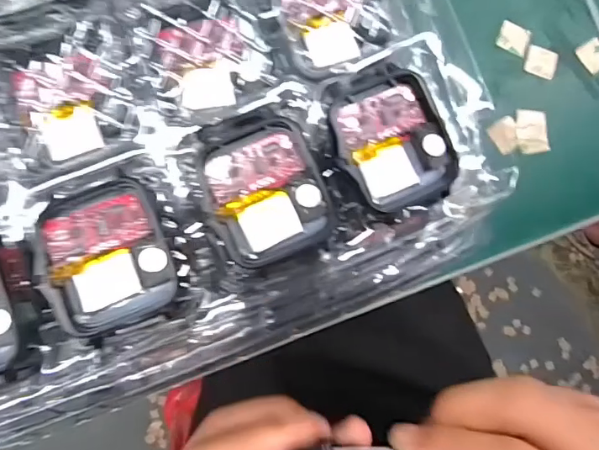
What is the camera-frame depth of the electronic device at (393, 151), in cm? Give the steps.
Opposite edges: (362, 78), (418, 205)
Real size across the line of sight ≈ 4.6 cm
Size in pixels = √((418 − 362)² + (205 − 78)²) = 139 px
Focal length ≈ 480 px
Distance from the camera = focal length × real size / size in pixels = 480 × 4.6 / 139 = 15.9 cm
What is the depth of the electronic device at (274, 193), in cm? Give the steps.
Opposite edges: (232, 130), (285, 260)
Real size across the line of sight ≈ 4.5 cm
Size in pixels = √((285 − 232)² + (260 − 130)²) = 140 px
Distance from the camera = focal length × real size / size in pixels = 480 × 4.5 / 140 = 15.4 cm
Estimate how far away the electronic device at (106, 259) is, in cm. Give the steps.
Opposite edges: (77, 196), (125, 327)
Real size across the line of sight ≈ 4.3 cm
Size in pixels = √((125 − 77)² + (327 − 196)²) = 140 px
Distance from the camera = focal length × real size / size in pixels = 480 × 4.3 / 140 = 14.7 cm
